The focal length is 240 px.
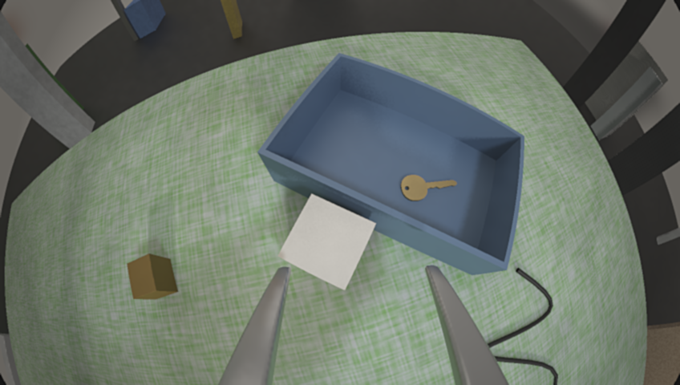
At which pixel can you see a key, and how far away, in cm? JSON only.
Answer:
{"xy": [420, 187], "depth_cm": 19.6}

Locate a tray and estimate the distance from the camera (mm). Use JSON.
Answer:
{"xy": [397, 140], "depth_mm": 216}

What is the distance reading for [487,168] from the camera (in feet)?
0.680

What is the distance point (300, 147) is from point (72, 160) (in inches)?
16.41

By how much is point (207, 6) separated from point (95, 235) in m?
2.541

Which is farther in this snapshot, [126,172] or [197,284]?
[126,172]

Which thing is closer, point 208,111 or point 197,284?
point 197,284

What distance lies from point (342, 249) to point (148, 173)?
0.231m

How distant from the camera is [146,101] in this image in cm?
25.0

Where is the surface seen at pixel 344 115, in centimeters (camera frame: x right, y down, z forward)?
(0.4, -7.6, 22.7)

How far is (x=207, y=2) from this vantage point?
64.34 inches

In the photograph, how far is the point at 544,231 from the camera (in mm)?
186

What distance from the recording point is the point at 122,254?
0.172 meters

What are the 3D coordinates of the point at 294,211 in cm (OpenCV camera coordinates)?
(-3.7, 1.5, 19.4)

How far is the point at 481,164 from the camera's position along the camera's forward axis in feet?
0.686

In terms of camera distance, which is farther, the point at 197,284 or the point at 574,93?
the point at 574,93

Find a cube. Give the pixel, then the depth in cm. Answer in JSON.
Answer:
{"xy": [327, 241], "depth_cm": 14.0}

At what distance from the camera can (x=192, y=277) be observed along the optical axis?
17.0 centimetres

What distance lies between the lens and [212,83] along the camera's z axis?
0.254 m

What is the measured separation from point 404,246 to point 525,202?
14.6 cm
